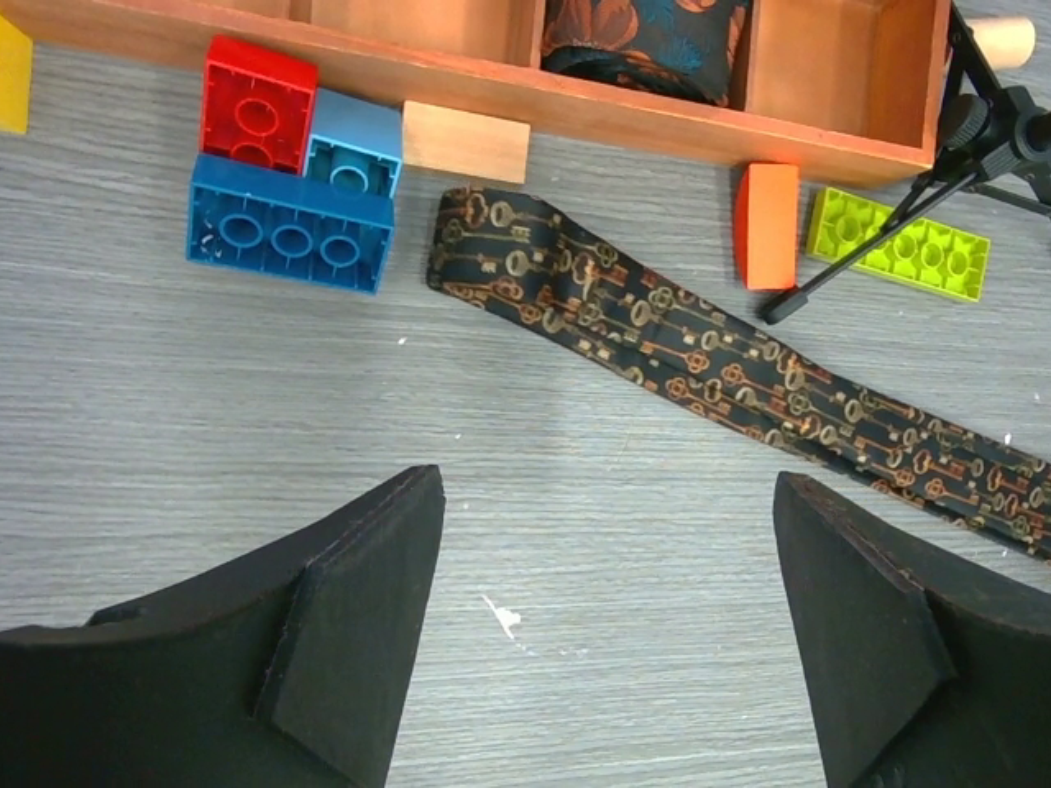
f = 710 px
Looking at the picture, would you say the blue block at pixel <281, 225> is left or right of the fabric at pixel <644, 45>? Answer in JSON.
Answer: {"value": "left"}
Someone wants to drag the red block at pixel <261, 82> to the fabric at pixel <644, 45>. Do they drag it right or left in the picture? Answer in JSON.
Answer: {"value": "right"}
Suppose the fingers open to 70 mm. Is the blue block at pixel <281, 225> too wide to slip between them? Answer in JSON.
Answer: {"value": false}
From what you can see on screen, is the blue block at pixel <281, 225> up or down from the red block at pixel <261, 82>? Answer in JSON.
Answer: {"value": "down"}
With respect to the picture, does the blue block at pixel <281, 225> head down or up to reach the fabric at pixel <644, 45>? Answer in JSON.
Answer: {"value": "up"}
